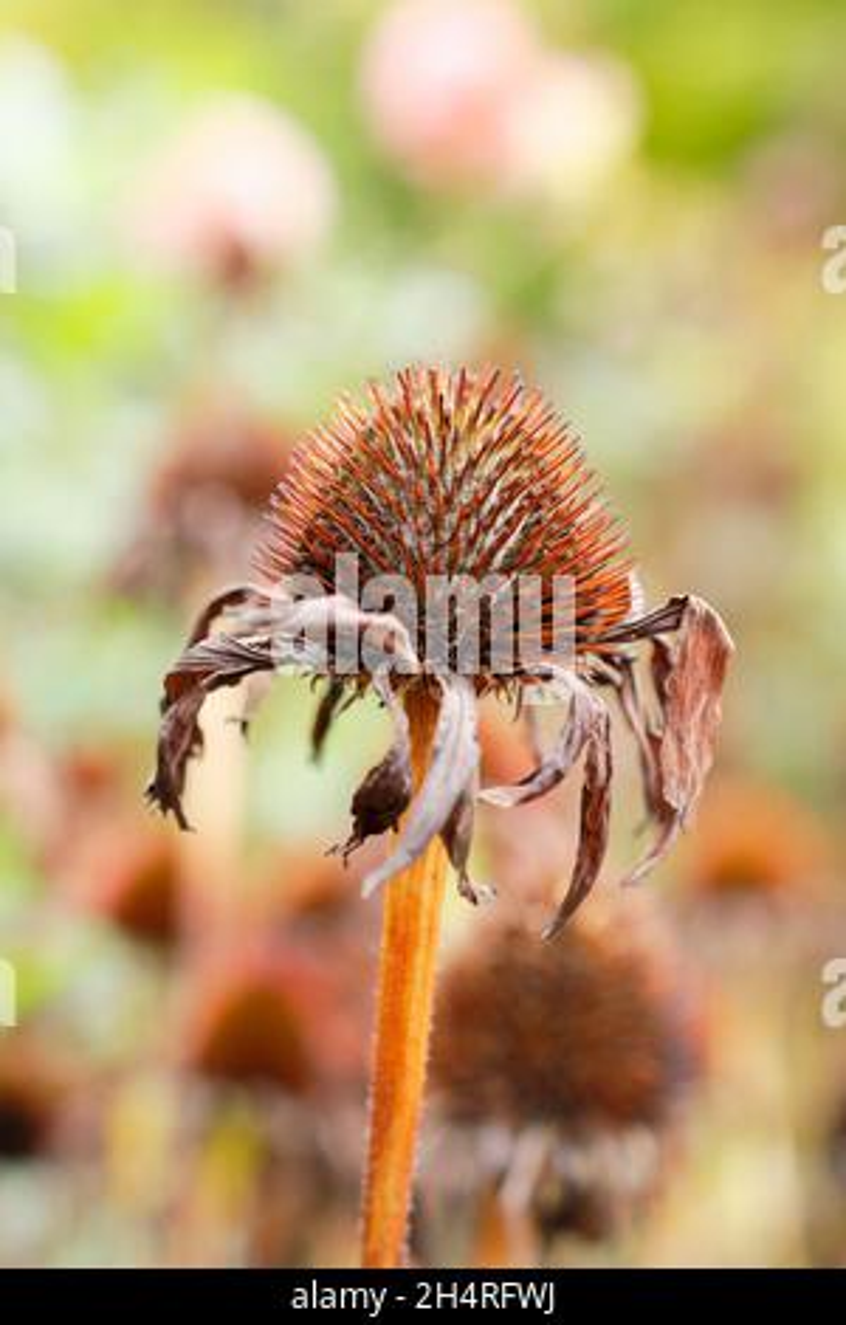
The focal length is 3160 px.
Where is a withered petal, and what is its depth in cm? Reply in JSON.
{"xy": [683, 723], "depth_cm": 28.2}
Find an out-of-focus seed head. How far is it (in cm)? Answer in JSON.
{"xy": [562, 1030], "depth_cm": 36.5}
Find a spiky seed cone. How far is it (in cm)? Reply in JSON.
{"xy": [452, 497], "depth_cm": 29.0}
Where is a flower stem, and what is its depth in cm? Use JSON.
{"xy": [401, 1024], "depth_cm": 27.8}
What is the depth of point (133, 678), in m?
0.516
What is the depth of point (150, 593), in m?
0.493
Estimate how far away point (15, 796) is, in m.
0.486
